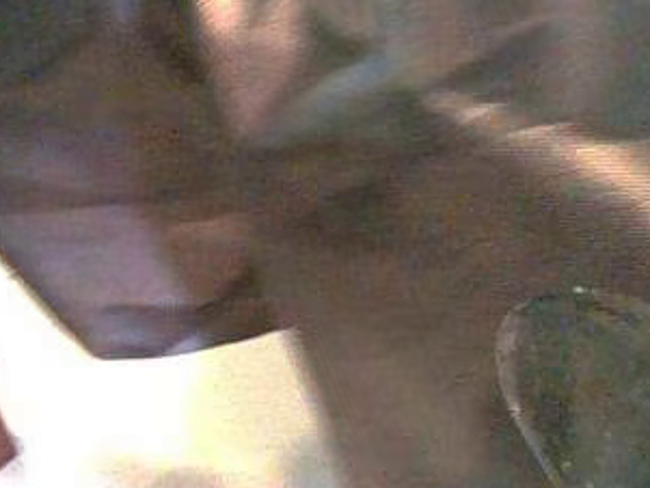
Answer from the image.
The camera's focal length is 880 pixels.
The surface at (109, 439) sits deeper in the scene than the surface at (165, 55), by 61.8 centimeters.
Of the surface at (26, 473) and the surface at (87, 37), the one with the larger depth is the surface at (26, 473).
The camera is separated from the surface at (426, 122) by 13.0 centimeters.
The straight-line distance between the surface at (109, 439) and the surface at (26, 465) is 7.8 centimeters.
